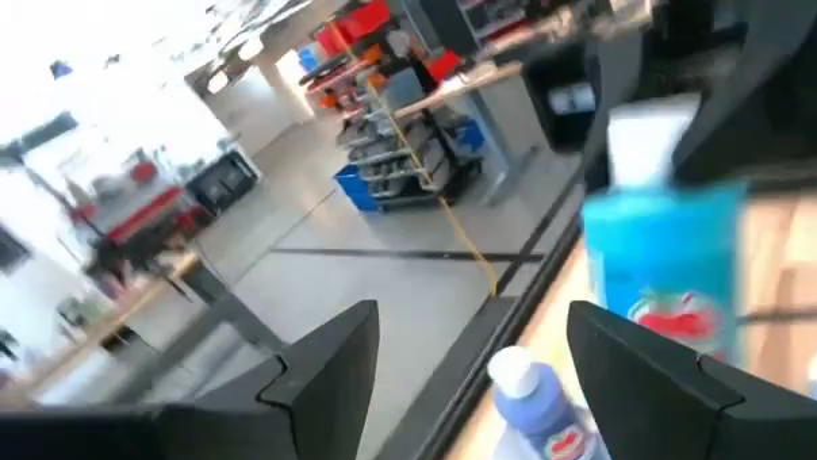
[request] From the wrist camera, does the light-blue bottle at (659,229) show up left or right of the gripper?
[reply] right
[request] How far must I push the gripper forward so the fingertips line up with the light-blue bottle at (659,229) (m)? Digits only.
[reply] 0.029
